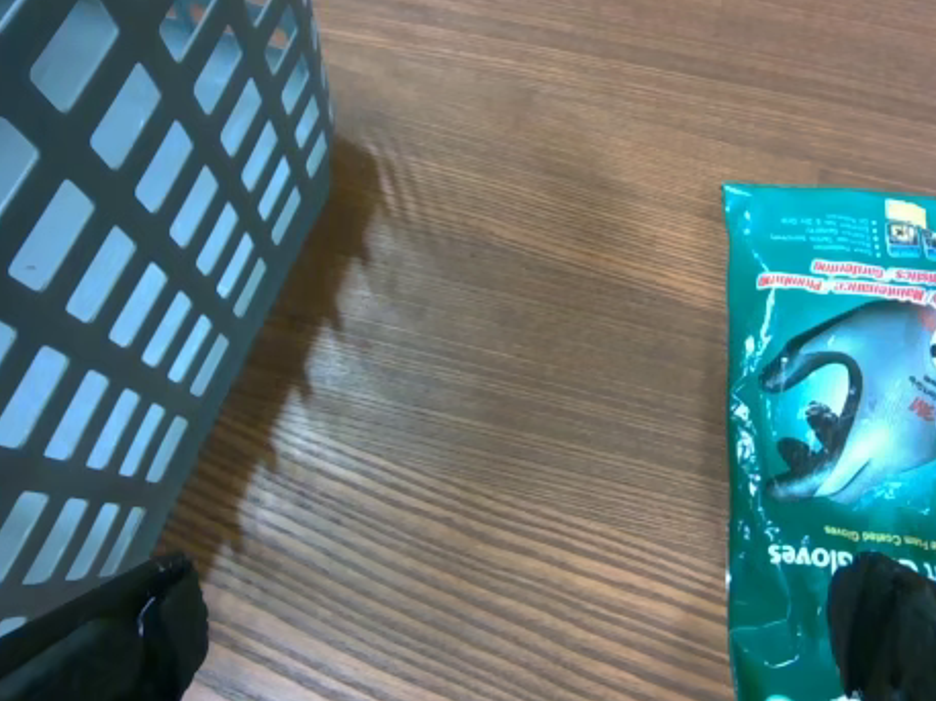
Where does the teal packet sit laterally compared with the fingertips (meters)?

It's 0.155 m to the right.

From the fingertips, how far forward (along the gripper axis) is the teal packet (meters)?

The teal packet: 0.185 m.

